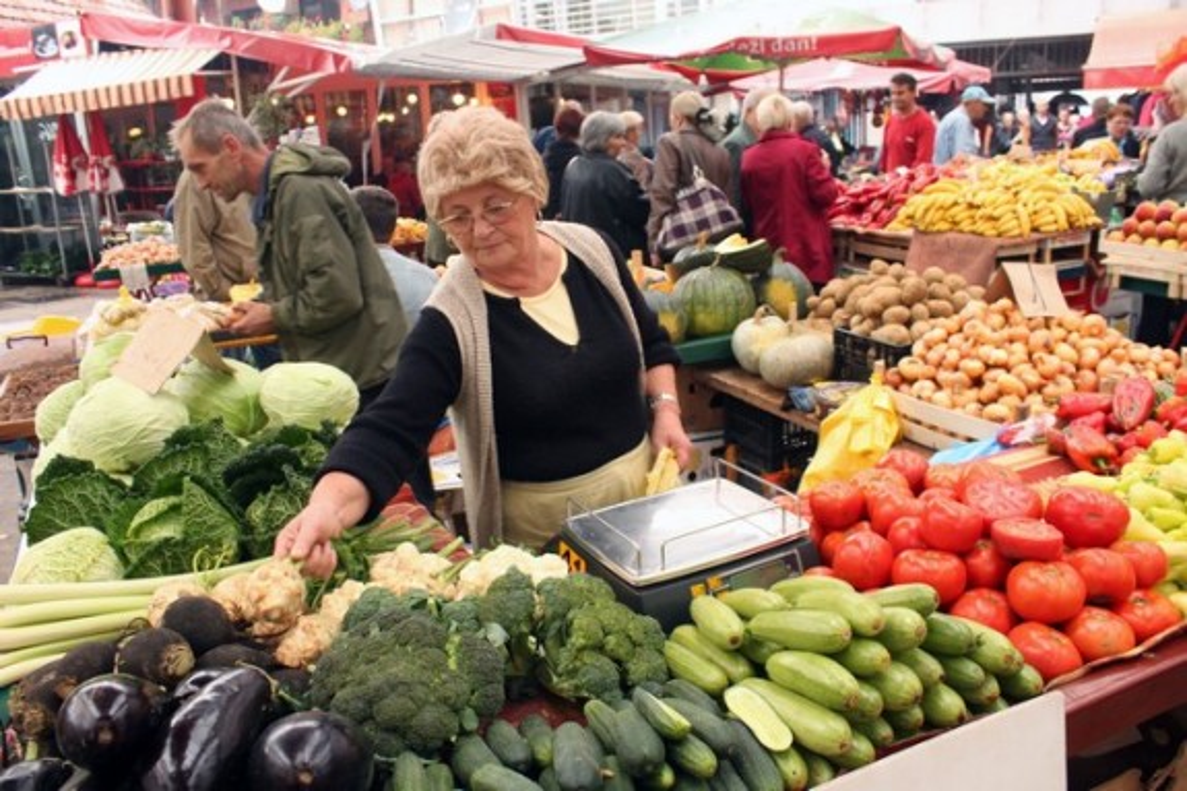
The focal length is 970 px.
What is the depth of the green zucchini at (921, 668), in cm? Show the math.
Endpoints: (906, 650), (941, 681)
True span ≈ 8.4 cm
Apparent span = sqrt((941 - 906)^2 + (681 - 650)^2) = 47 px
Distance = focal length * true span / apparent span = 970 * 8.4 / 47 = 173.4 cm
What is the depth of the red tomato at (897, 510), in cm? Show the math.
Endpoints: (869, 513), (919, 513)
True span ≈ 11.7 cm
Apparent span = 919 - 869 = 50 px
Distance = focal length * true span / apparent span = 970 * 11.7 / 50 = 227.0 cm
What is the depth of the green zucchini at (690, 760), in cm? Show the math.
Endpoints: (671, 743), (716, 773)
True span ≈ 8.4 cm
Apparent span = sqrt((716 - 671)^2 + (773 - 743)^2) = 54 px
Distance = focal length * true span / apparent span = 970 * 8.4 / 54 = 150.9 cm
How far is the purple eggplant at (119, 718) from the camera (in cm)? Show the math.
Endpoints: (56, 718), (164, 718)
True span ≈ 15.5 cm
Apparent span = 164 - 56 = 108 px
Distance = focal length * true span / apparent span = 970 * 15.5 / 108 = 139.2 cm
